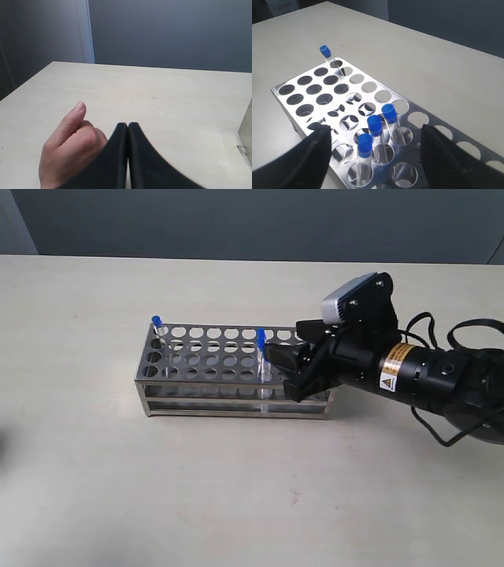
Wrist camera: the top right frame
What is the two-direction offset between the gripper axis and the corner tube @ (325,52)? You point straight at the corner tube @ (325,52) after moving 7.1 cm to the left and 2.2 cm up.
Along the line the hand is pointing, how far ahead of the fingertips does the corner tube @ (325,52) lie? Depth-wise, along the approach, the corner tube @ (325,52) lies in front of the fingers by 17.0 cm.
